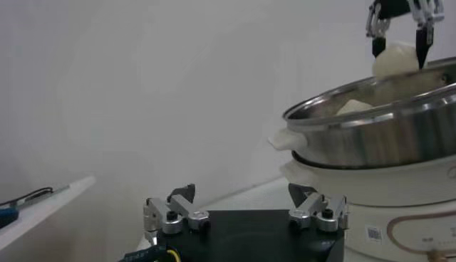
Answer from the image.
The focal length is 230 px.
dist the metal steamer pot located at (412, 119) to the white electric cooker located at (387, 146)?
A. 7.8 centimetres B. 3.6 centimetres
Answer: B. 3.6 centimetres
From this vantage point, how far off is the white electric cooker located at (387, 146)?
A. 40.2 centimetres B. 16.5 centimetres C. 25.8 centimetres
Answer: C. 25.8 centimetres
